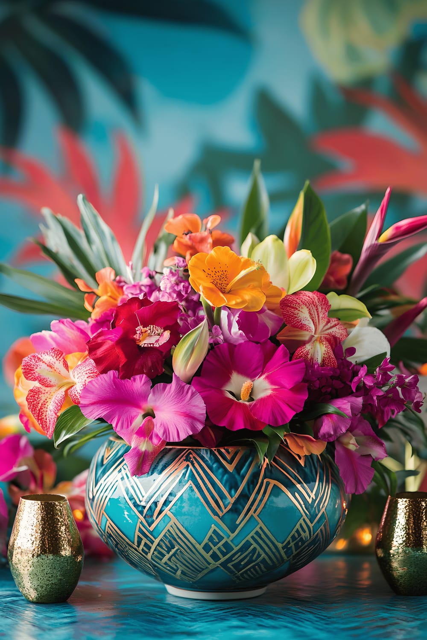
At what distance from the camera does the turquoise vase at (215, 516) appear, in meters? approximately 0.87 m
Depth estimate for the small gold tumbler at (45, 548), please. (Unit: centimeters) approximately 89 cm
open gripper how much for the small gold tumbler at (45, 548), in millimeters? approximately 69 mm
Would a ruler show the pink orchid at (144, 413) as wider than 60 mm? yes
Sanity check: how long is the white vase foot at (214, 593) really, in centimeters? approximately 9 cm
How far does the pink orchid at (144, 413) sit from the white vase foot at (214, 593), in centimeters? approximately 20 cm
